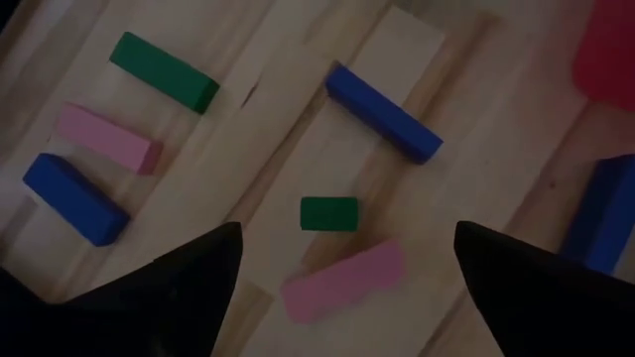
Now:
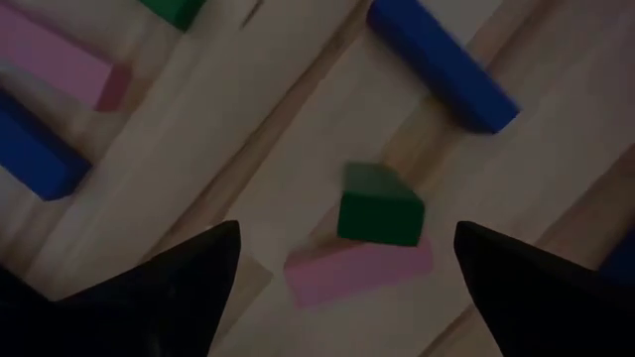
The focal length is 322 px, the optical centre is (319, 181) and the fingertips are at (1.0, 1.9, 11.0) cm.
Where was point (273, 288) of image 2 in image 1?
[274, 310]
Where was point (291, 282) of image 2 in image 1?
[287, 301]
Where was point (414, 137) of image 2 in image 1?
[374, 173]
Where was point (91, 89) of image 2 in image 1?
[136, 158]
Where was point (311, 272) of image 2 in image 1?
[302, 289]
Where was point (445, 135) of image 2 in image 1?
[399, 170]
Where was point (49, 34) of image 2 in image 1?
[109, 124]
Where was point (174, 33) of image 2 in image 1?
[194, 116]
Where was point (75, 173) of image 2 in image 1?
[118, 222]
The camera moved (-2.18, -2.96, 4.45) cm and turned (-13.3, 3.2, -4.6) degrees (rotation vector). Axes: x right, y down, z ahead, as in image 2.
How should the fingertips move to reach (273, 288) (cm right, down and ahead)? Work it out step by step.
In image 1: (274, 310)
Lens distortion: small
Without the rotation = (274, 310) rotated by (13.3, -3.2, 4.6) degrees = (252, 226)
Shift in y = 226 - 288 = -62 px
Pixels from centre = 226 - 181 = 45 px
Depth = (focal length * move down - pixels from centre * move ahead) / shift = (322 * (-2.96) - 45 * 4.45) / (-62) = (-953.12 - 200.25) / (-62) = -1153.37 / (-62) = 18.6 cm
Right of the camera = (x - centre x) * depth / focal length = (273 - 319) * 18.6 / 322 = -2.7 cm
Down from the camera = (y - centre y) * depth / focal length = (288 - 181) * 18.6 / 322 = 6.2 cm
From the fingertips = (right, down, depth) - fingertips = (-2.7, 6.2, 18.6) - (1.0, 1.9, 11.0) = (-3.7, 4.3, 7.6) cm
Between the fingers? no
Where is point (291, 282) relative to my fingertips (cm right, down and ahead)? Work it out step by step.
In image 1: (287, 301)
Lens distortion: small
Without the rotation = (287, 301) rotated by (13.3, -3.2, 4.6) degrees = (265, 219)
Shift in y = 219 - 282 = -63 px
Pixels from centre = 219 - 181 = 38 px
Depth = (focal length * move down - pixels from centre * move ahead) / shift = (322 * (-2.96) - 38 * 4.45) / (-63) = (-953.12 - 169.1) / (-63) = -1122.22 / (-63) = 17.8 cm
Right of the camera = (x - centre x) * depth / focal length = (291 - 319) * 17.8 / 322 = -1.5 cm
Down from the camera = (y - centre y) * depth / focal length = (282 - 181) * 17.8 / 322 = 5.6 cm
From the fingertips = (right, down, depth) - fingertips = (-1.5, 5.6, 17.8) - (1.0, 1.9, 11.0) = (-2.5, 3.7, 6.8) cm
Between the fingers? no
